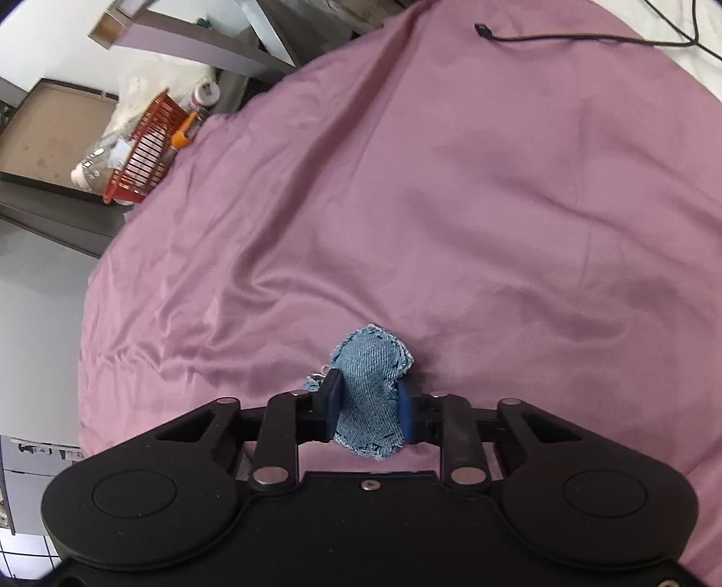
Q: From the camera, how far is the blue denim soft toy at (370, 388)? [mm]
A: Estimated at 126 millimetres.
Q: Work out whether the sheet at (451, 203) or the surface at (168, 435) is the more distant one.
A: The sheet at (451, 203) is further away.
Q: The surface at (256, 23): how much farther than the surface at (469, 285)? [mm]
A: The gap is 359 millimetres.
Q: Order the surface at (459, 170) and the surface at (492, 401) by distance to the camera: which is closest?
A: The surface at (492, 401) is the nearer one.
